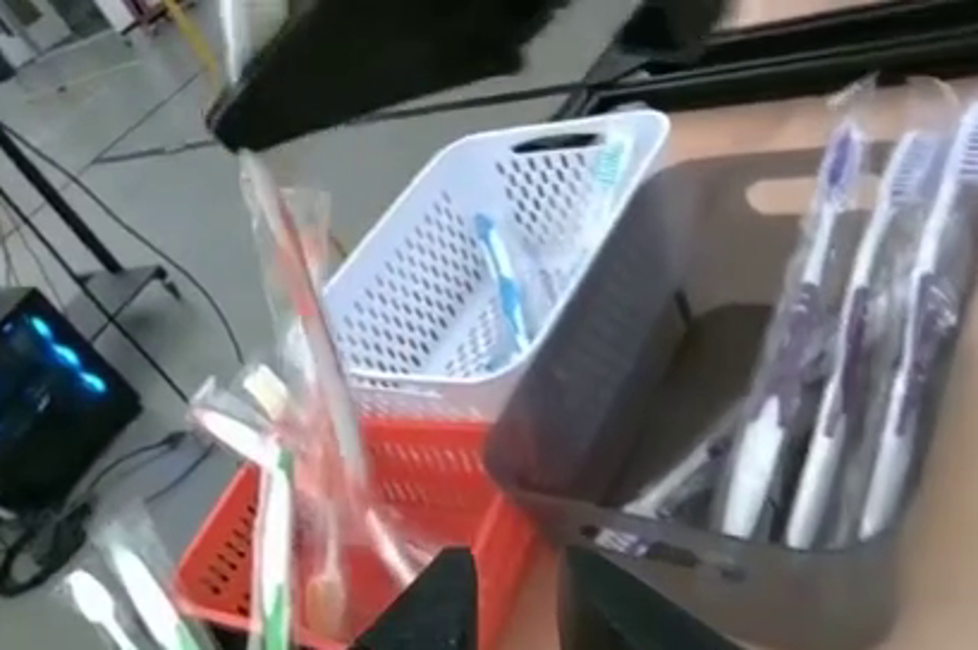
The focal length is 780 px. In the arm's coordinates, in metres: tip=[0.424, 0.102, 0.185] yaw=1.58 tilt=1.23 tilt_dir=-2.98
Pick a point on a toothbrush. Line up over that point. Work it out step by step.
Toothbrush: pixel (976, 151)
Going straight down, the gripper lands: below the image
Gap right in the image: about 0.159 m
Gap up in the image: about 0.201 m
Image right, in the arm's axes = (cos(yaw), sin(yaw)) = (cos(1.58), sin(1.58)) = (-0.009, 1.000)
Image up, in the arm's axes = (-sin(yaw), cos(yaw)) = (-1.000, -0.009)
Move = gap right * image right + gap up * image up = 0.159 * (-0.009, 1.000) + 0.201 * (-1.000, -0.009) = (-0.202, 0.157) m
Target = tip + move = (0.424, 0.102) + (-0.202, 0.157) = (0.222, 0.259) m
Length of the move = sqrt((-0.202)^2 + 0.157^2) = 0.256 m
Lined up before moving (within 0.02 m)? 0.256 >= 0.02, so no
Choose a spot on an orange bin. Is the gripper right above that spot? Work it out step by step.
Orange bin: pixel (457, 512)
Going straight down, the gripper lands: below the image
Gap right in the image: about -0.071 m
Gap up in the image: about 0.184 m
Image right, in the arm's axes = (cos(yaw), sin(yaw)) = (cos(1.58), sin(1.58)) = (-0.009, 1.000)
Image up, in the arm's axes = (-sin(yaw), cos(yaw)) = (-1.000, -0.009)
Move = gap right * image right + gap up * image up = -0.071 * (-0.009, 1.000) + 0.184 * (-1.000, -0.009) = (-0.183, -0.073) m
Target = tip + move = (0.424, 0.102) + (-0.183, -0.073) = (0.241, 0.029) m
Length of the move = sqrt((-0.183)^2 + (-0.073)^2) = 0.197 m
Lined up (within 0.02 m)? 0.197 >= 0.02, so no
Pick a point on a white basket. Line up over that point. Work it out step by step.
White basket: pixel (414, 314)
Going straight down, the gripper lands: below the image
Gap right in the image: about -0.084 m
Gap up in the image: about 0.318 m
Image right, in the arm's axes = (cos(yaw), sin(yaw)) = (cos(1.58), sin(1.58)) = (-0.009, 1.000)
Image up, in the arm's axes = (-sin(yaw), cos(yaw)) = (-1.000, -0.009)
Move = gap right * image right + gap up * image up = -0.084 * (-0.009, 1.000) + 0.318 * (-1.000, -0.009) = (-0.317, -0.087) m
Target = tip + move = (0.424, 0.102) + (-0.317, -0.087) = (0.107, 0.015) m
Length of the move = sqrt((-0.317)^2 + (-0.087)^2) = 0.329 m
Lined up before moving (within 0.02 m)? 0.329 >= 0.02, so no
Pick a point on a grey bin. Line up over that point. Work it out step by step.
Grey bin: pixel (637, 373)
Going straight down, the gripper lands: below the image
Gap right in the image: about 0.026 m
Gap up in the image: about 0.228 m
Image right, in the arm's axes = (cos(yaw), sin(yaw)) = (cos(1.58), sin(1.58)) = (-0.009, 1.000)
Image up, in the arm's axes = (-sin(yaw), cos(yaw)) = (-1.000, -0.009)
Move = gap right * image right + gap up * image up = 0.026 * (-0.009, 1.000) + 0.228 * (-1.000, -0.009) = (-0.228, 0.024) m
Target = tip + move = (0.424, 0.102) + (-0.228, 0.024) = (0.196, 0.126) m
Length of the move = sqrt((-0.228)^2 + 0.024^2) = 0.229 m
Lined up before moving (within 0.02 m)? 0.229 >= 0.02, so no
